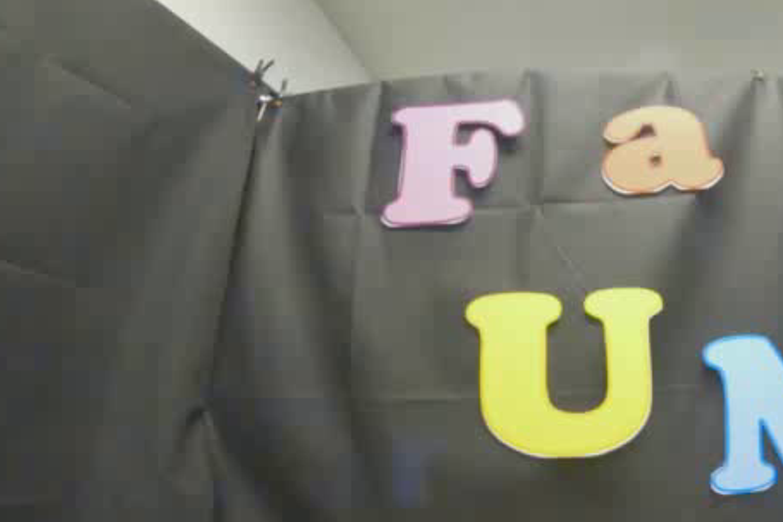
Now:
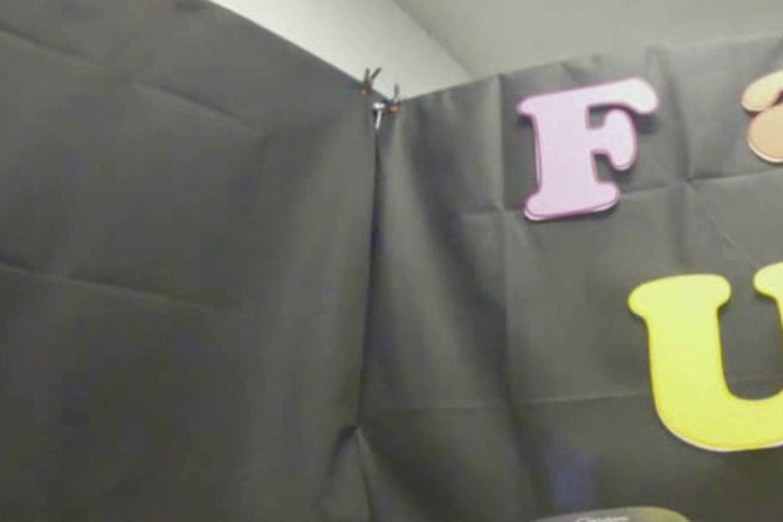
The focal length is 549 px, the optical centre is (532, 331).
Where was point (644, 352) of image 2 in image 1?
[475, 360]
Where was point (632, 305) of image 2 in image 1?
[469, 316]
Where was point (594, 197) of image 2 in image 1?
[448, 210]
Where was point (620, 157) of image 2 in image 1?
[479, 174]
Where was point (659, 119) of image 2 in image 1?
[522, 142]
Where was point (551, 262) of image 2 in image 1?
[399, 268]
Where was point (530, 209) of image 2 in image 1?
[387, 216]
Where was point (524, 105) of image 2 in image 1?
[398, 115]
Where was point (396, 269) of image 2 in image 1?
[256, 262]
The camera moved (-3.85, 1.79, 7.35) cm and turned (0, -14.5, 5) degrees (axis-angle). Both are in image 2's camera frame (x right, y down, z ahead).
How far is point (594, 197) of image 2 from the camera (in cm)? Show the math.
Match in image 1: (448, 210)
Lens distortion: too large to triangulate
Depth by eye ≈ 102.6 cm
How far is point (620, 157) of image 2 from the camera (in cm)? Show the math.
Match in image 1: (479, 174)
Lens distortion: too large to triangulate
Depth by eye ≈ 103.0 cm
